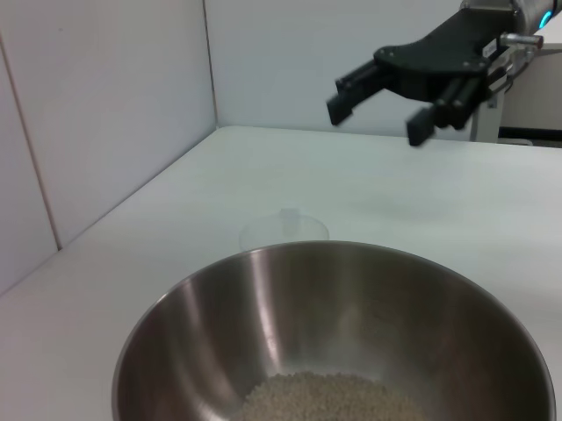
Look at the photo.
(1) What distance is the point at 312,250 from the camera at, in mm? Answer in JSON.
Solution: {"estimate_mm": 387}
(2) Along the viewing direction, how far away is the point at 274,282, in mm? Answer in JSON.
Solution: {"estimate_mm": 385}
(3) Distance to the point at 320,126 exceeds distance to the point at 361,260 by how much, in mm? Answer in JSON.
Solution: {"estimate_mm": 463}
